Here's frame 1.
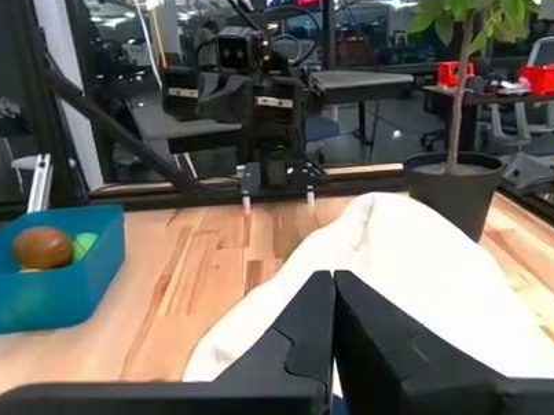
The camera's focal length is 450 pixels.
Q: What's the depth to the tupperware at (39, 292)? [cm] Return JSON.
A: {"estimate_cm": 42.2}
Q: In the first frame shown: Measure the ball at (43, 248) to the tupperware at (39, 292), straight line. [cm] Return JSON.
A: {"estimate_cm": 8.6}
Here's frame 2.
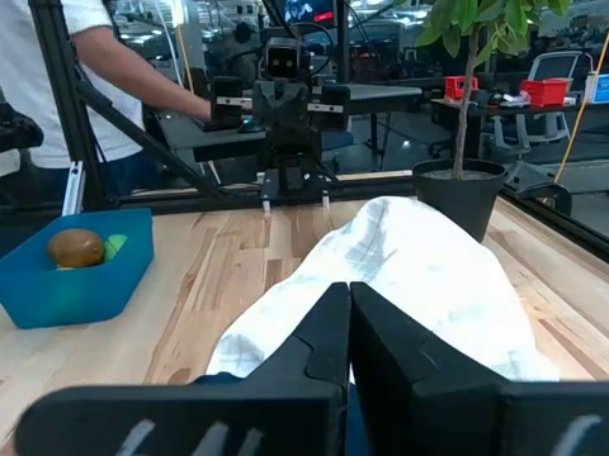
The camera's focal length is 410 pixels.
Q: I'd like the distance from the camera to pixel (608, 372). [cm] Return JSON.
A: {"estimate_cm": 32.0}
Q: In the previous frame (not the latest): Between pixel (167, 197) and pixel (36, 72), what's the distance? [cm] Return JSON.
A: {"estimate_cm": 27.3}
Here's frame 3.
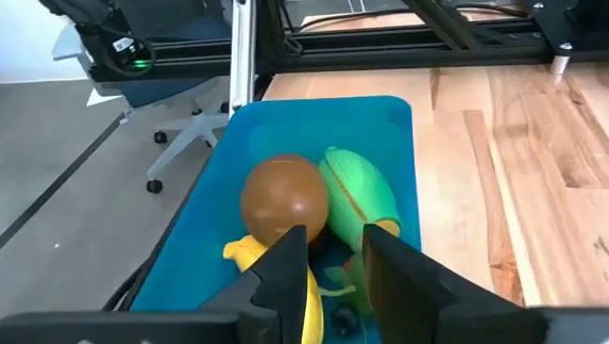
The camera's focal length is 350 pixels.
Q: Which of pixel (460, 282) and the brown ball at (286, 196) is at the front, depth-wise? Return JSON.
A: {"estimate": "pixel (460, 282)"}
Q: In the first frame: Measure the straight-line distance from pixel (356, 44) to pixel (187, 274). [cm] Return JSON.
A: {"estimate_cm": 360.2}
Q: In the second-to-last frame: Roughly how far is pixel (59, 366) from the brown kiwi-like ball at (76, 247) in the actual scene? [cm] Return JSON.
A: {"estimate_cm": 15.6}
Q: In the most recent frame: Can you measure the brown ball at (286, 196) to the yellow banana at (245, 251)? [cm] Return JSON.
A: {"estimate_cm": 4.9}
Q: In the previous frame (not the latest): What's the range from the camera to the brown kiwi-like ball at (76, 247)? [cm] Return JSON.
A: {"estimate_cm": 48.4}
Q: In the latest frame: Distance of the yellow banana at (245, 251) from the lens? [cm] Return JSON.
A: {"estimate_cm": 20.8}
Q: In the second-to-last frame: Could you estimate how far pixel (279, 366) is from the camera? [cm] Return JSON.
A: {"estimate_cm": 6.2}
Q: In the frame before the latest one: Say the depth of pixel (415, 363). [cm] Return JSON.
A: {"estimate_cm": 6.3}
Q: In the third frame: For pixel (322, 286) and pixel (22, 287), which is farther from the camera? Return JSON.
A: {"estimate": "pixel (22, 287)"}
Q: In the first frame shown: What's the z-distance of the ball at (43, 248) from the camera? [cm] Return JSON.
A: {"estimate_cm": 49.4}
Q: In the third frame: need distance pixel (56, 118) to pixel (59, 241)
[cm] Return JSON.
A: {"estimate_cm": 124.8}
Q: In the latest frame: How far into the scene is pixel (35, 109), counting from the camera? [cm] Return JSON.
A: {"estimate_cm": 247.1}
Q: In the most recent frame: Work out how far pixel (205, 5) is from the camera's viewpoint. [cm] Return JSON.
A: {"estimate_cm": 155.9}
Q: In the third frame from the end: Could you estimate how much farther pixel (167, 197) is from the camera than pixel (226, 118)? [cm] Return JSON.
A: {"estimate_cm": 22.7}
